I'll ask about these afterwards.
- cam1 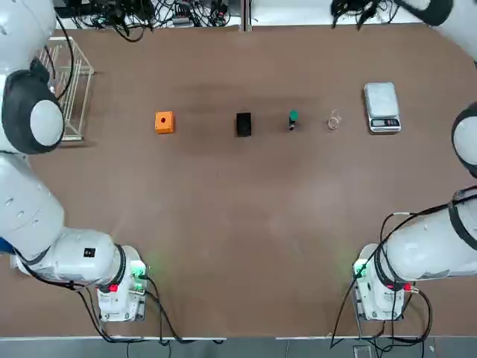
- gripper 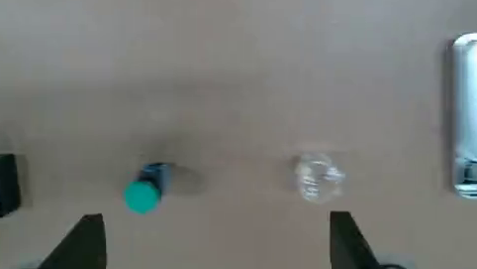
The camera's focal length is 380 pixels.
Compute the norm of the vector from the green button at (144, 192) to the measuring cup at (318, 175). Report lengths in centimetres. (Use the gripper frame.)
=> They're about 21.9 cm apart.
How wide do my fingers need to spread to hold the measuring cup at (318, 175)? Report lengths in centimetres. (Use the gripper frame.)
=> I'd put it at 6.2 cm.
